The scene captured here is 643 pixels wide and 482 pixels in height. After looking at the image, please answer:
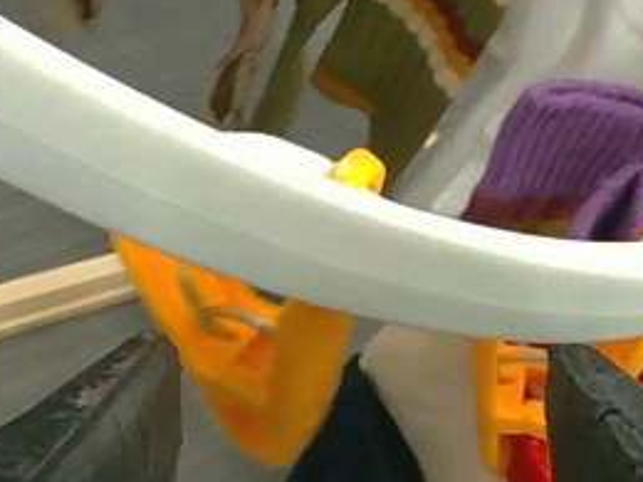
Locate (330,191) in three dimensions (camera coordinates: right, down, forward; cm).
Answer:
(0.1, -0.5, 10.2)

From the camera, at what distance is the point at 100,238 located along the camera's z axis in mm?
620

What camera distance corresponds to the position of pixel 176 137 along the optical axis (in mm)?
99

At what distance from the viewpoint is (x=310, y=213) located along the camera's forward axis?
0.337ft

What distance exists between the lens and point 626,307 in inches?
4.88

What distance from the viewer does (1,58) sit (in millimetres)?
95

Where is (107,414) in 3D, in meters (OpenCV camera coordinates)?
(-0.022, 0.018, 0.113)

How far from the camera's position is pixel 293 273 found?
0.11 m

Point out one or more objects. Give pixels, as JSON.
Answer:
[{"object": "orange peg", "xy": [255, 352]}]

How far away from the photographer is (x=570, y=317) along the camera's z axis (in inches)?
4.69

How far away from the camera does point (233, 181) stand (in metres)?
0.10
